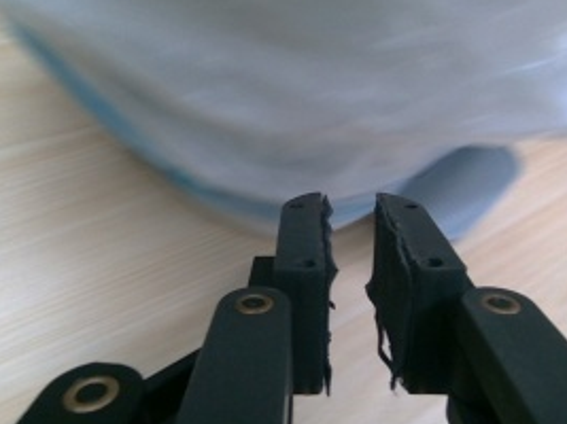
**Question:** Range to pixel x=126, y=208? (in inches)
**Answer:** Around 7.2 in.

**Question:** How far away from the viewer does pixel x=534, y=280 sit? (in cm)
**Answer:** Approximately 19.4 cm.

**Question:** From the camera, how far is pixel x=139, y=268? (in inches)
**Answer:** It's 6.7 in away.

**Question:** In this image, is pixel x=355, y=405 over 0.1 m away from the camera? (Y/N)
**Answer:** Y

